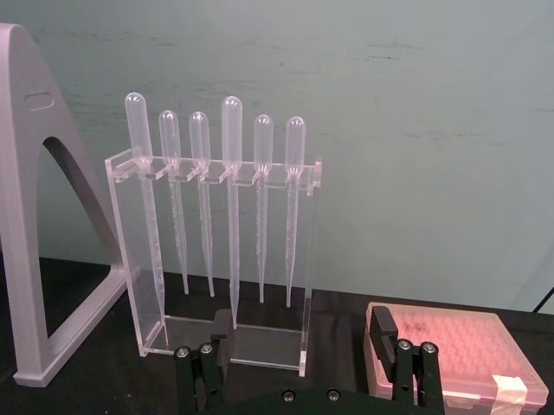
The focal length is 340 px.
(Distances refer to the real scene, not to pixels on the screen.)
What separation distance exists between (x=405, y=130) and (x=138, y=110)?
19.03 inches

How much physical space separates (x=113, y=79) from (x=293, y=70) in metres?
0.344

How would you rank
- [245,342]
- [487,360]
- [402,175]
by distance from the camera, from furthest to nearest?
[402,175], [245,342], [487,360]

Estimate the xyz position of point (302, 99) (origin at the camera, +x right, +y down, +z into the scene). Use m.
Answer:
(0.046, -0.191, 0.600)

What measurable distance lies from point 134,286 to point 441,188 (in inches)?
21.65

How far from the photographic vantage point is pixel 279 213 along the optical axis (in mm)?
659

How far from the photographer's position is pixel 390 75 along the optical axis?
56.2 centimetres

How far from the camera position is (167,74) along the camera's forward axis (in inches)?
24.57

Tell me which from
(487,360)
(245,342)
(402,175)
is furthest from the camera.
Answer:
(402,175)

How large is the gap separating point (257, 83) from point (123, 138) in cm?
30.1

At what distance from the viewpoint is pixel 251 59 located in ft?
1.933

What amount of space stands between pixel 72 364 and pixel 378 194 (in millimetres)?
538

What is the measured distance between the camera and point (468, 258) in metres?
0.674

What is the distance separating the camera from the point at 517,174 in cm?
59.3

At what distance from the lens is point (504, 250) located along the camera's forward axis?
655 millimetres

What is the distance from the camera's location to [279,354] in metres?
0.319

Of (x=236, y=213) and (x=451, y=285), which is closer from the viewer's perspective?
(x=236, y=213)

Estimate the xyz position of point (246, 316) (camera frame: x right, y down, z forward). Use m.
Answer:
(-0.033, 0.117, 0.370)

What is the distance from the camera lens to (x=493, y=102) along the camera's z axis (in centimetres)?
55.5

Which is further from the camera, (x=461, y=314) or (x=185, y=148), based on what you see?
(x=185, y=148)

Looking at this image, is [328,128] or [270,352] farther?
[328,128]

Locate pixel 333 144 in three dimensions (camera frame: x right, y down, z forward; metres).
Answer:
(0.105, -0.116, 0.623)

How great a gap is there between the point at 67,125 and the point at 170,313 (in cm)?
21.0
